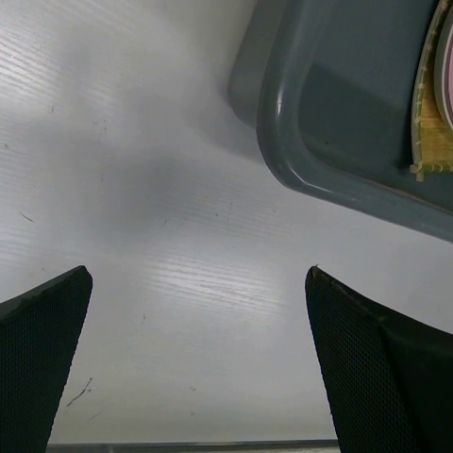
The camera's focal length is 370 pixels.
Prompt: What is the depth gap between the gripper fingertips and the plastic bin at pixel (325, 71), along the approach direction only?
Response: 24.4 cm

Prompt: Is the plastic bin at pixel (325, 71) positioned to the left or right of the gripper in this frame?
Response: Right

